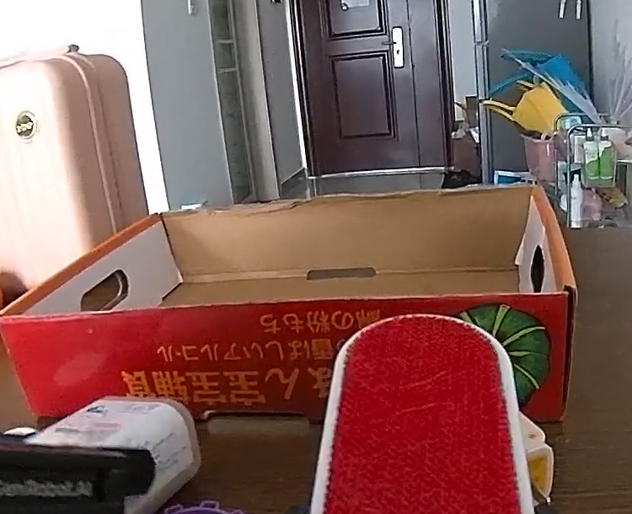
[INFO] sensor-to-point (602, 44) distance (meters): 2.41
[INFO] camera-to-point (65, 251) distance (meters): 0.58
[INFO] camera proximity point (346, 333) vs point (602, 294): point (346, 333)
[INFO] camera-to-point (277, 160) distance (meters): 4.29
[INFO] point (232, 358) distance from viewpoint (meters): 0.31
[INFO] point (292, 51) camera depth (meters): 4.74
